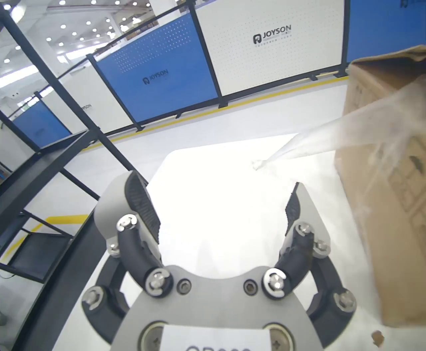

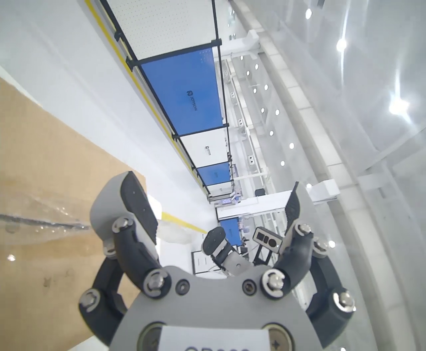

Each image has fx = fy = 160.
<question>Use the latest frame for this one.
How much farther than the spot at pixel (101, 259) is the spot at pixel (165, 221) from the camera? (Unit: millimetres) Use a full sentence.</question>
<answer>From the viewpoint, the spot at pixel (165, 221) is farther than the spot at pixel (101, 259) by approximately 1964 millimeters.</answer>
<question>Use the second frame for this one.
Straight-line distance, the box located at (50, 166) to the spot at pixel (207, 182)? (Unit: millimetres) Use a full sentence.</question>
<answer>A straight line from the box located at (50, 166) to the spot at pixel (207, 182) would be 5237 millimeters long.</answer>
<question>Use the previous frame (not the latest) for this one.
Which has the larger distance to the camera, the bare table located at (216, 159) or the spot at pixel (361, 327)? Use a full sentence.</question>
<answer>Of the bare table located at (216, 159) and the spot at pixel (361, 327), the more remote from the camera is the bare table located at (216, 159).</answer>
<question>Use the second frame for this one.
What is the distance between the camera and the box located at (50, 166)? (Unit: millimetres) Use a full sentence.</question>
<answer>The box located at (50, 166) lies at roughly 158 millimeters from the camera.</answer>
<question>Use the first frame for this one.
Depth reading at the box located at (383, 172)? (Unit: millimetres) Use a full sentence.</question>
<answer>The box located at (383, 172) has a depth from the camera of 133 millimeters.</answer>
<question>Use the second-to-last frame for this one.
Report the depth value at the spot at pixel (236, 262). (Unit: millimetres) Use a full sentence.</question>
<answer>The distance between the lens and the spot at pixel (236, 262) is 224 millimeters.</answer>
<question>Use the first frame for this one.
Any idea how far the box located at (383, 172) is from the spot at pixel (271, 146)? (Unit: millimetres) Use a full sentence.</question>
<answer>Taking depth into account, the box located at (383, 172) and the spot at pixel (271, 146) are 246 millimeters apart.</answer>
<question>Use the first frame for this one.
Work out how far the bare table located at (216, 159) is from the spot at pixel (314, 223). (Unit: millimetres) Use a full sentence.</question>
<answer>A string stretched from the bare table located at (216, 159) to the spot at pixel (314, 223) would measure 327 millimeters.</answer>
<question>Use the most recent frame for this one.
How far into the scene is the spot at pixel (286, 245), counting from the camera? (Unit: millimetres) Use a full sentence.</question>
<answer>From the lens, the spot at pixel (286, 245) is about 76 millimeters away.</answer>
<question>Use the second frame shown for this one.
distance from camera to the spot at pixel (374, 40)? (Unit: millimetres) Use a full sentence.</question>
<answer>From where the picture was taken, the spot at pixel (374, 40) is about 3274 millimeters away.</answer>
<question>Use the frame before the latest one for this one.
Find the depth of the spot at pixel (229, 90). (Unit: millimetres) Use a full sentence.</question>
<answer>Relative to the camera, the spot at pixel (229, 90) sits at a depth of 2070 millimeters.</answer>
